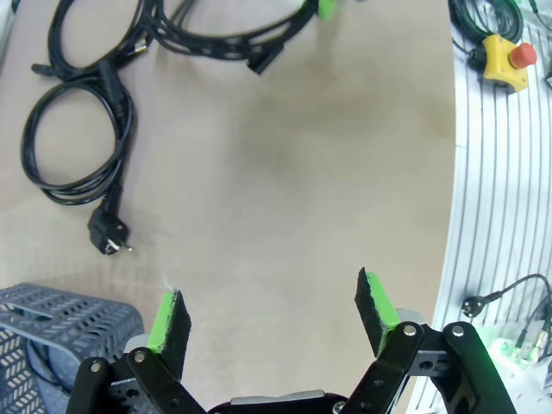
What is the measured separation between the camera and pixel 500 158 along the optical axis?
422 mm

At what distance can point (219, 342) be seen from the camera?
0.981 feet

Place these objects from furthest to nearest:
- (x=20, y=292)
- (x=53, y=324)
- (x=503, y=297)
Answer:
(x=503, y=297) > (x=20, y=292) > (x=53, y=324)

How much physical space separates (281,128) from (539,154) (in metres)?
0.49

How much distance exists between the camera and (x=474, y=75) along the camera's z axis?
0.41m

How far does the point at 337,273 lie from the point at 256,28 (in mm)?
256

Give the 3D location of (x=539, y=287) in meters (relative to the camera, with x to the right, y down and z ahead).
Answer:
(0.501, 0.145, 0.434)

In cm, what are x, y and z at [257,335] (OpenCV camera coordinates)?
(-2.0, 12.4, 29.8)

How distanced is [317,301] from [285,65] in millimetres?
229

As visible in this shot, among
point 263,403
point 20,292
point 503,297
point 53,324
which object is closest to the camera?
point 263,403

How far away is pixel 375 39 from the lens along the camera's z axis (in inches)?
10.80

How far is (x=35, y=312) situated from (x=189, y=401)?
0.860 ft

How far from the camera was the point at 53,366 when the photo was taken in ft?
1.00

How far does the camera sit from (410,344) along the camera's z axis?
3.35 inches

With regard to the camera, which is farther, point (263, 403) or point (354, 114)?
point (354, 114)

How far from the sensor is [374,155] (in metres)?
0.28

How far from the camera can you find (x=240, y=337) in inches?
11.74

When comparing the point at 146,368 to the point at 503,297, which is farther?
the point at 503,297

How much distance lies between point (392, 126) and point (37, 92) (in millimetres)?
410

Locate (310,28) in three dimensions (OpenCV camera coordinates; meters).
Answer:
(0.033, -0.184, 0.275)

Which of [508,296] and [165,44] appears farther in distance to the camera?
[508,296]

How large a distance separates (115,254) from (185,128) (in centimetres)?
15.0

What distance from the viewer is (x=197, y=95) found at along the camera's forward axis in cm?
28.2
